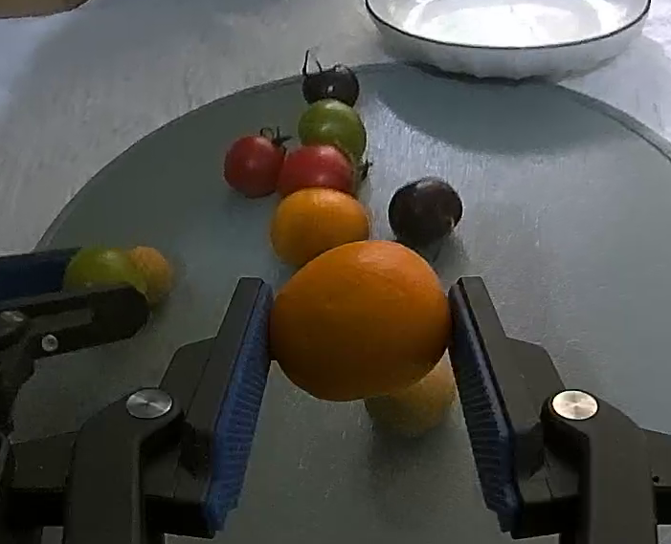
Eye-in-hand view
* **nearest pick (the spot at pixel [603, 143], the spot at pixel [310, 383]):** spot at pixel [310, 383]
* **nearest pick (the spot at pixel [190, 434], the spot at pixel [311, 363]):** spot at pixel [190, 434]
* **nearest pick (the spot at pixel [561, 72], the spot at pixel [217, 110]):** spot at pixel [561, 72]
* **the spot at pixel [389, 66] depth estimate (inches):** 12.8
* **distance between the spot at pixel [217, 110] and the spot at pixel [603, 143] (inches):** 8.2
* **Euclidean the spot at pixel [561, 72]–the spot at pixel [310, 383] (inches):** 9.4
